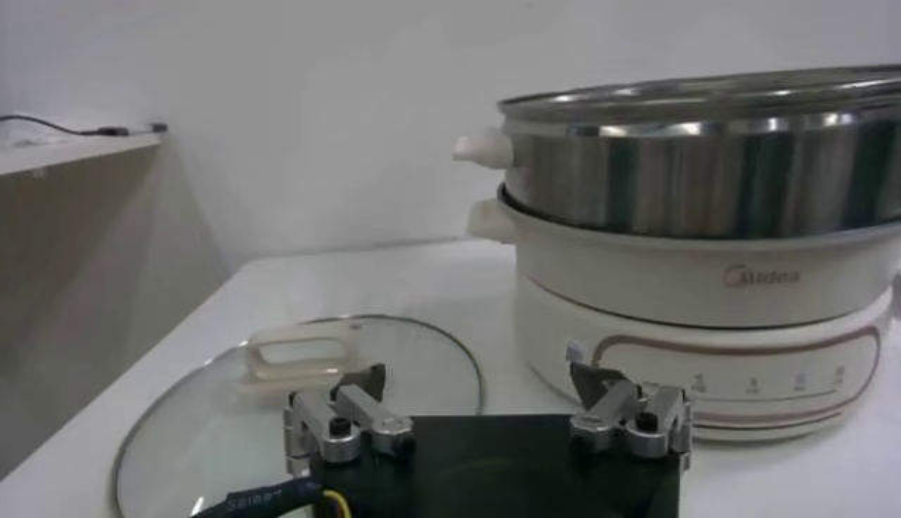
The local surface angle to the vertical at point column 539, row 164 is 2 deg.
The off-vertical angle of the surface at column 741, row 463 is 90 deg.
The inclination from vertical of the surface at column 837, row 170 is 1 deg.
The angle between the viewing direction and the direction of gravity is 69 deg.
